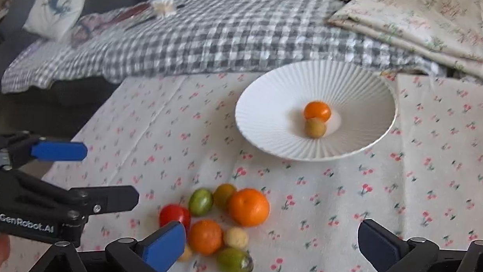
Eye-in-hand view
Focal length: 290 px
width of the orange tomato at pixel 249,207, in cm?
4.0 cm
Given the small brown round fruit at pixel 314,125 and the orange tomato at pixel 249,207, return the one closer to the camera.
the orange tomato
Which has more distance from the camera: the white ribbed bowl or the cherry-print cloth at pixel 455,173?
the white ribbed bowl
